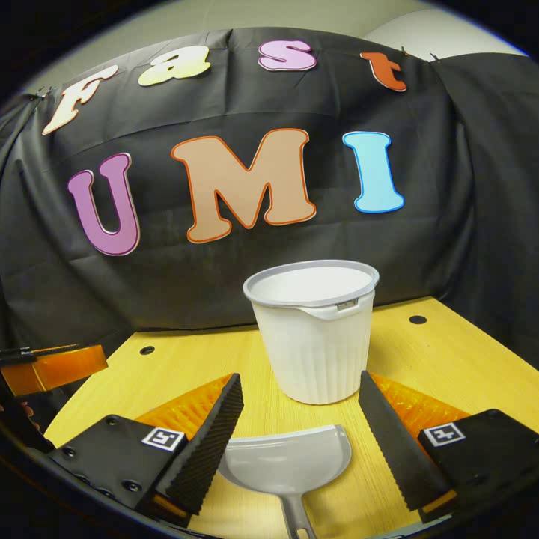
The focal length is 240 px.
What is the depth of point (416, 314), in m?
0.688
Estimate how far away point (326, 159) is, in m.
0.585
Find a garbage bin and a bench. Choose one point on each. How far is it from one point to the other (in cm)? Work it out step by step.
Garbage bin: pixel (314, 337), depth: about 32.2 cm
Bench: pixel (456, 367), depth: about 41.0 cm
Difference across the image: about 35.2 cm
Depth difference = 41.0 - 32.2 = 8.8 cm
Total distance = sqrt(difference across the image^2 + depth difference^2) = sqrt(35.2^2 + 8.8^2) = 36.3 cm
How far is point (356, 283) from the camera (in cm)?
44.6
